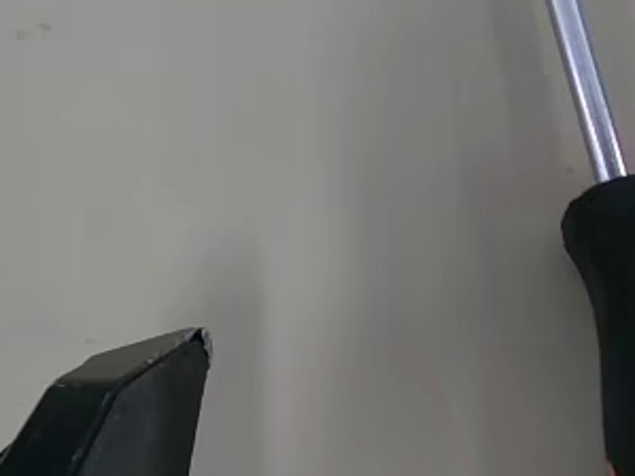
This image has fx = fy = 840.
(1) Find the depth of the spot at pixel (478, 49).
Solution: 0.147 m
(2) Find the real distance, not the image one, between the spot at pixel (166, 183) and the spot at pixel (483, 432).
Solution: 0.067 m
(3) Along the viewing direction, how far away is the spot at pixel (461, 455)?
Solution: 0.128 m
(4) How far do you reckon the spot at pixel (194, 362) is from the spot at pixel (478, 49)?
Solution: 0.079 m
